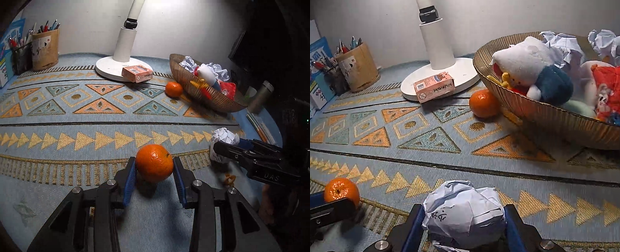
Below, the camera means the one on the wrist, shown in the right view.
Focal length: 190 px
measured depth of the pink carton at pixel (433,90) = 260 mm
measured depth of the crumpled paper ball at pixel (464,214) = 91 mm
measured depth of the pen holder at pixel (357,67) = 407 mm
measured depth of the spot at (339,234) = 141 mm
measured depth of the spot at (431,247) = 124 mm
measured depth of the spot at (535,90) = 156 mm
